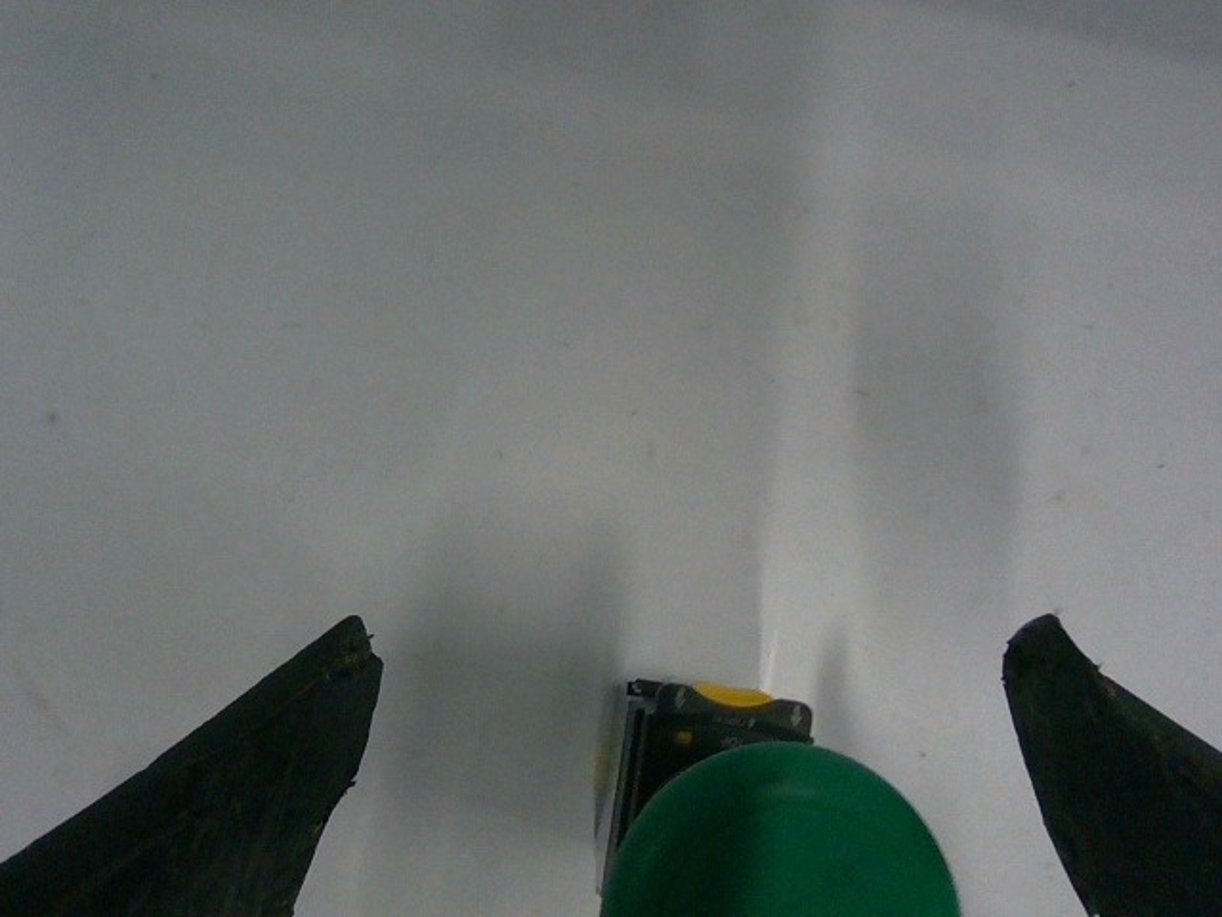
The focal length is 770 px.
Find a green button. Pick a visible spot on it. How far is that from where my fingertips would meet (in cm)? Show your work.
Where the fingertips would meet: at (689, 652), depth ≈ 10.1 cm
Green button: at (774, 830), depth ≈ 7.4 cm
Forward = object depth − fingertip depth = 7.4 − 10.1 = -2.7 cm
Right of the fingertips ≈ 0.6 cm
Down from the fingertips ≈ 1.1 cm
Distance = √(forward² + right² + down²) = √((-2.7)² + 0.6² + 1.1²) = 3.0 cm
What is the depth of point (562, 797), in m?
0.145
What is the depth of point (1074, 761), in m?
0.087
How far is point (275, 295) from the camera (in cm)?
15.6
